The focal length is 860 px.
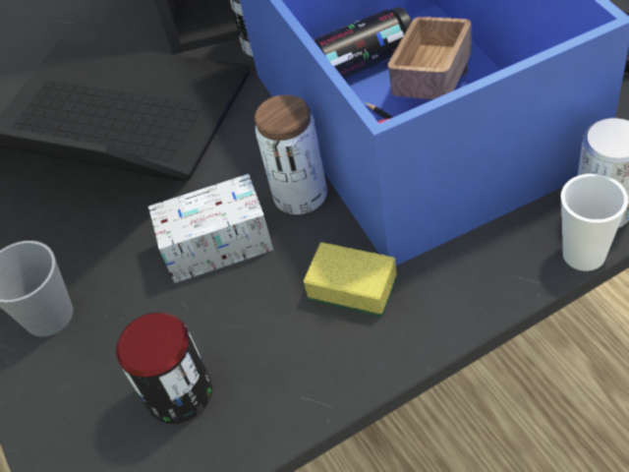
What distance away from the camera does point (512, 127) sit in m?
0.92

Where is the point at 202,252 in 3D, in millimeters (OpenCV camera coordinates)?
(-130, 19, 1007)

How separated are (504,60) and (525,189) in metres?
0.23

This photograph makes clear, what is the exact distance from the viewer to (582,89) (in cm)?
92.7

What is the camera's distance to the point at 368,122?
845mm

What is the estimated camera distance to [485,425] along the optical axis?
179.9 cm

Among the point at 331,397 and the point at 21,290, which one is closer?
the point at 331,397

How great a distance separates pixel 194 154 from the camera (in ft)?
3.76

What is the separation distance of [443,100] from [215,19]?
579 mm

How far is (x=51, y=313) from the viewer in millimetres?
979

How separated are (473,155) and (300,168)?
203mm

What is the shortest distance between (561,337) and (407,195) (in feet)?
3.64

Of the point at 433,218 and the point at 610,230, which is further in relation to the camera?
the point at 433,218

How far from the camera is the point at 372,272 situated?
0.96 metres

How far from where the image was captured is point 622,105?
1.11m

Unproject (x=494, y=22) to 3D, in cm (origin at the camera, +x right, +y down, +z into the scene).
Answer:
(23.8, -28.2, 113.9)
